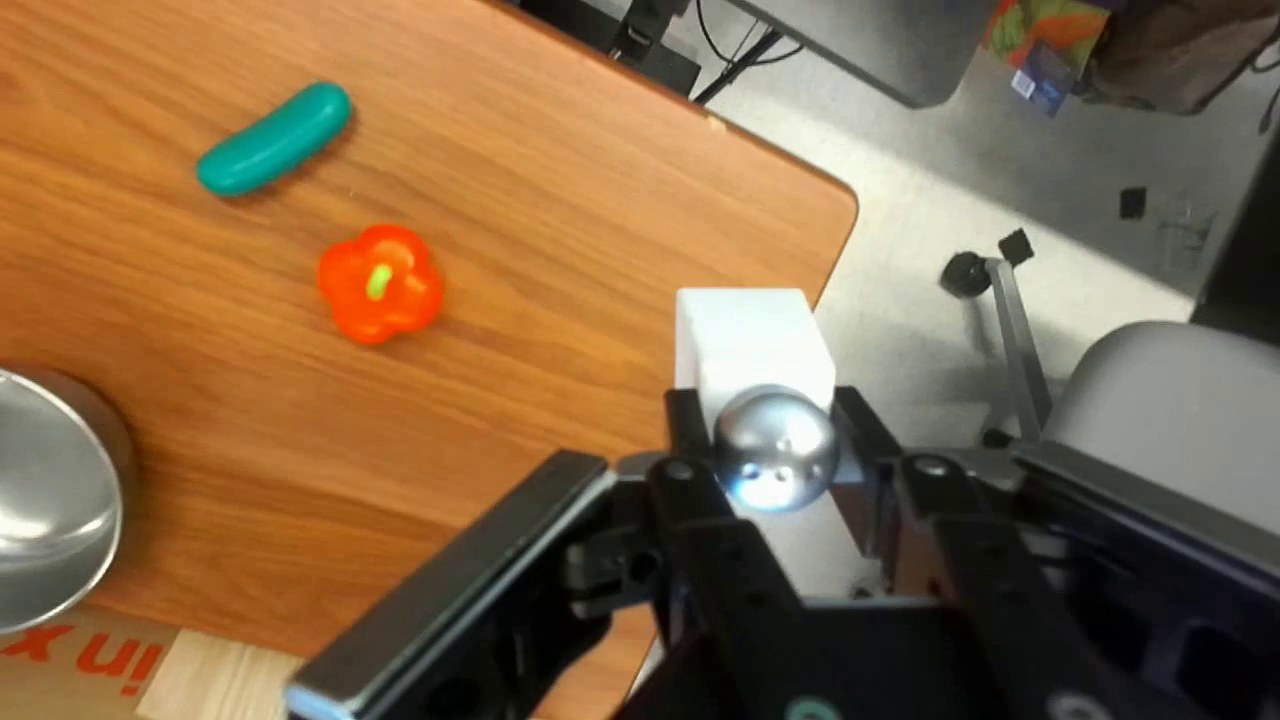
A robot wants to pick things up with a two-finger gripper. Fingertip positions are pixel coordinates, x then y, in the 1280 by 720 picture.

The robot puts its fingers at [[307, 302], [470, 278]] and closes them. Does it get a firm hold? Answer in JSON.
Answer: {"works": true}

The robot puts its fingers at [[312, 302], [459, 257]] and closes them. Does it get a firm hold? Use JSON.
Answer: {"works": true}

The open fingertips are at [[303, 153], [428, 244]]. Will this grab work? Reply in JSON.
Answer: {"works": false, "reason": "finger_hits_object"}

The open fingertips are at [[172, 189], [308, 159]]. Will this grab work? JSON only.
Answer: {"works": false, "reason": "finger_hits_object"}

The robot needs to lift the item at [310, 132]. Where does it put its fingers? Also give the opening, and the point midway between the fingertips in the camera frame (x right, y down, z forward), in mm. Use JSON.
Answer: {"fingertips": [[249, 98], [320, 187]], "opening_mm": 45, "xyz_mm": [-157, -97, 324]}

